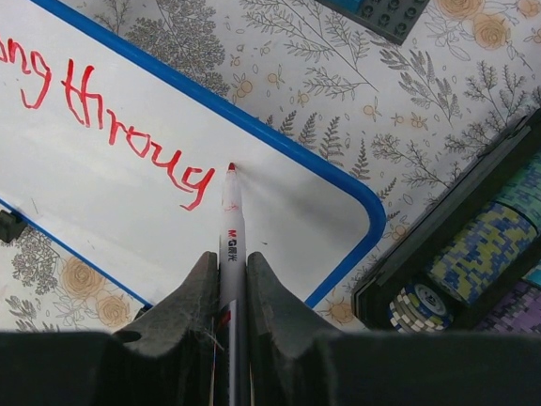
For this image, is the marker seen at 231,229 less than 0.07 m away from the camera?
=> no
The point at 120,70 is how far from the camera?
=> approx. 18 cm
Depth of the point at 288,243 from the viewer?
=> approx. 20 cm
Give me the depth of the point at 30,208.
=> approx. 31 cm
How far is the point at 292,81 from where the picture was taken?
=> approx. 36 cm
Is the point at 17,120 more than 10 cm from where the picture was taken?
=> yes
